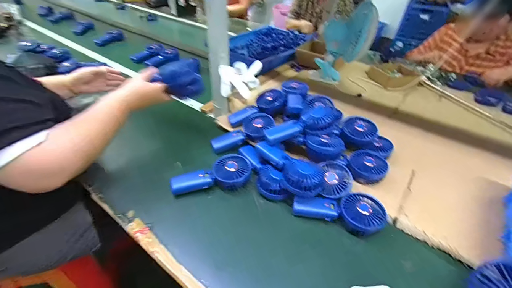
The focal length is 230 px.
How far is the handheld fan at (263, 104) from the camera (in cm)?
70.0
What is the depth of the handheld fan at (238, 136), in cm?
64.6
